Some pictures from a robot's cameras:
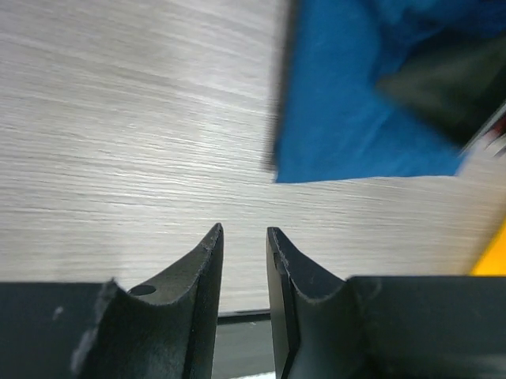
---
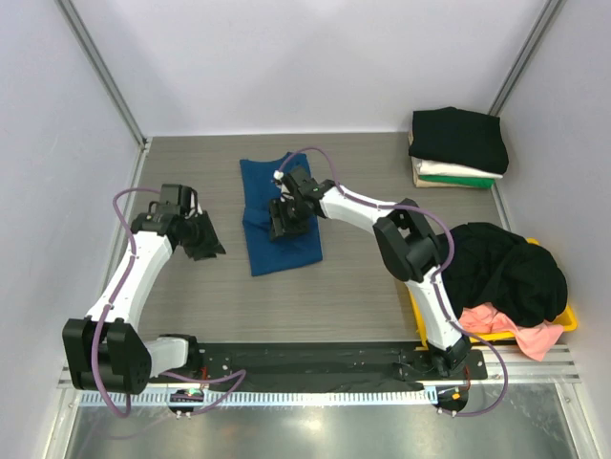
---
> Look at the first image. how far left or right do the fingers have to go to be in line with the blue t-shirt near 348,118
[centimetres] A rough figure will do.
right by 8 centimetres
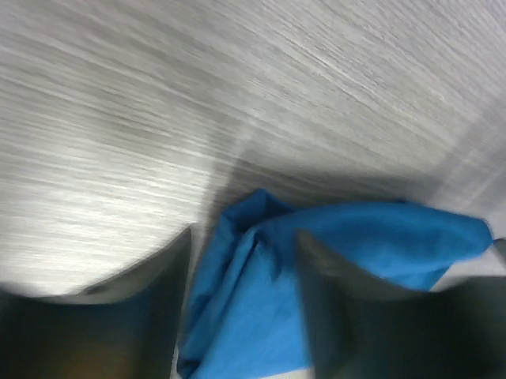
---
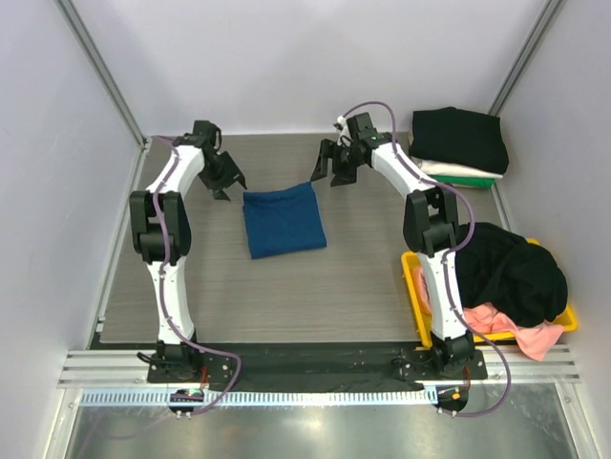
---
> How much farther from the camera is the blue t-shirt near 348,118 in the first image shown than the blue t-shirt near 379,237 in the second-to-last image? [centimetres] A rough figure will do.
5 centimetres
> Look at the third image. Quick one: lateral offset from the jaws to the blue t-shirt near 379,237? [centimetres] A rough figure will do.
right by 9 centimetres
